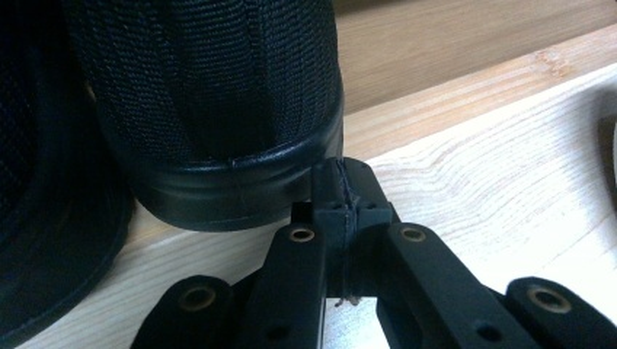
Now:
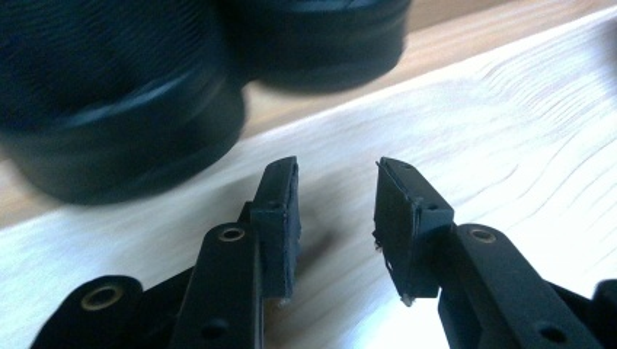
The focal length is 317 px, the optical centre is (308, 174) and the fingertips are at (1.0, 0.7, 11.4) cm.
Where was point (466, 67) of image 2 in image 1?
[411, 152]
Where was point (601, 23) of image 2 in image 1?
[575, 95]
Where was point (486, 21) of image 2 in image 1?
[438, 99]
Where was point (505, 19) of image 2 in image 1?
[463, 94]
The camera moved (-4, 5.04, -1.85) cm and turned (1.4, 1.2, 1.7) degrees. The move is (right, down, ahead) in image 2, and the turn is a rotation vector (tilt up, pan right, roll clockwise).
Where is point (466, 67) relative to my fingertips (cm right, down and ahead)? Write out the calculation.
Match in image 1: (411, 152)
Lens distortion: small
Without the rotation = (411, 152) rotated by (-1.4, -1.2, -1.7) degrees = (403, 157)
Shift in y = 157 - 67 = 90 px
Pixels from centre = 157 - 174 = -17 px
Depth = (focal length · move down - pixels from centre · move ahead) / shift = (317 · 5.04 - (-17) · (-1.85)) / 90 = (1597.68 - 31.45) / 90 = 1566.23 / 90 = 17.4 cm
Right of the camera = (x - centre x) · depth / focal length = (466 - 308) · 17.4 / 317 = 8.7 cm
Down from the camera = (y - centre y) · depth / focal length = (67 - 174) · 17.4 / 317 = -5.9 cm
From the fingertips = (right, down, depth) - fingertips = (8.7, -5.9, 17.4) - (1.0, 0.7, 11.4) = (7.7, -6.6, 6.0) cm
Between the fingers? no
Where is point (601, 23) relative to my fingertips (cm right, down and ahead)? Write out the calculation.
Match in image 1: (575, 95)
Lens distortion: small
Without the rotation = (575, 95) rotated by (-1.4, -1.2, -1.7) degrees = (560, 97)
Shift in y = 97 - 23 = 74 px
Pixels from centre = 97 - 174 = -77 px
Depth = (focal length · move down - pixels from centre · move ahead) / shift = (317 · 5.04 - (-77) · (-1.85)) / 74 = (1597.68 - 142.45) / 74 = 1455.23 / 74 = 19.7 cm
Right of the camera = (x - centre x) · depth / focal length = (601 - 308) · 19.7 / 317 = 18.2 cm
Down from the camera = (y - centre y) · depth / focal length = (23 - 174) · 19.7 / 317 = -9.4 cm
From the fingertips = (right, down, depth) - fingertips = (18.2, -9.4, 19.7) - (1.0, 0.7, 11.4) = (17.2, -10.1, 8.3) cm
Between the fingers? no
